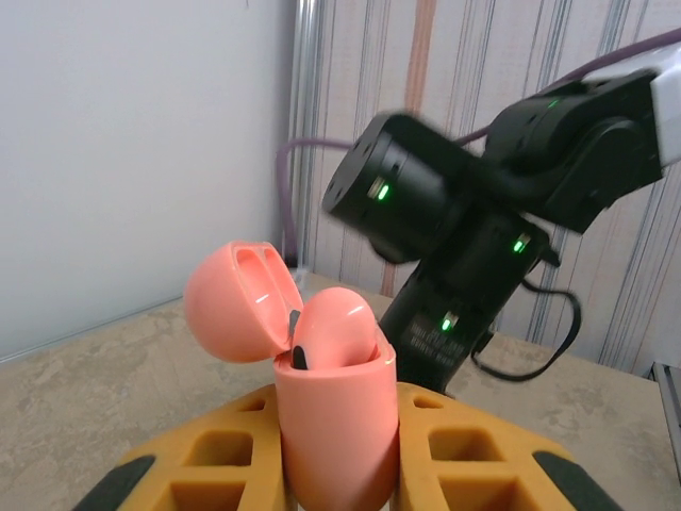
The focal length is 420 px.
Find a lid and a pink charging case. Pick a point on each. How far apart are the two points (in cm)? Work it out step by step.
Lid: at (242, 297), depth ≈ 7.7 cm
Pink charging case: at (336, 410), depth ≈ 6.7 cm
Gap across the image ≈ 2.5 cm
Depth gap = 7.7 - 6.7 = 1.0 cm
Total distance = √(gap across the image² + depth gap²) = √(2.5² + 1.0²) = 2.7 cm
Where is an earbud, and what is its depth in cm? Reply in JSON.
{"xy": [334, 329], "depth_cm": 7.5}
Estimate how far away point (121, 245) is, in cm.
70.4
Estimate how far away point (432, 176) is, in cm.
21.6
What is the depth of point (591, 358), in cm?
70.5
